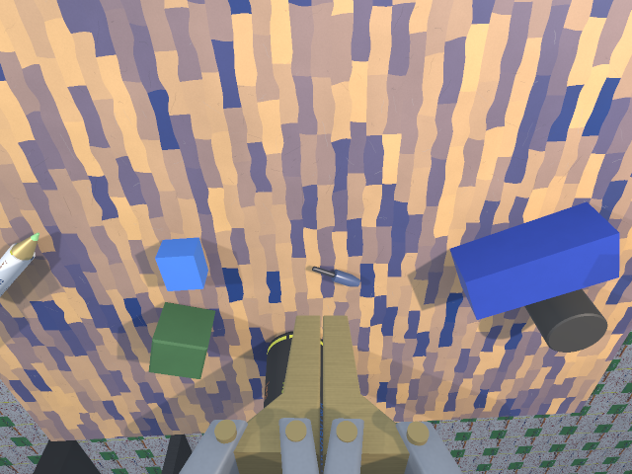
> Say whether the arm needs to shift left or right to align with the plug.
Right, that's it.
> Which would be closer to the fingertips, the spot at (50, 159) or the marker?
The spot at (50, 159) is the nearer one.
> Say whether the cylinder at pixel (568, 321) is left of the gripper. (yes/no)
No.
